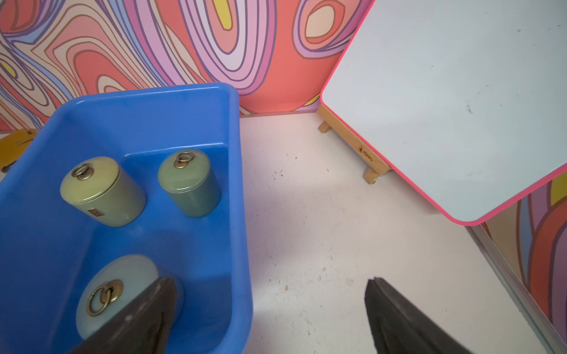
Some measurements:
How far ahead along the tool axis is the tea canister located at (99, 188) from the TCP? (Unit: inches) approximately 7.3 inches
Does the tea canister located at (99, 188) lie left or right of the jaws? left
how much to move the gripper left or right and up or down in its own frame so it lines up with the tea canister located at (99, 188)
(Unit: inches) left by 10.1 inches, then down by 2.2 inches
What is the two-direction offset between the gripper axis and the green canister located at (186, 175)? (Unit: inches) left by 5.3 inches, then down by 1.7 inches
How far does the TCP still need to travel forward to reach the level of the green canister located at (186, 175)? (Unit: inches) approximately 8.1 inches
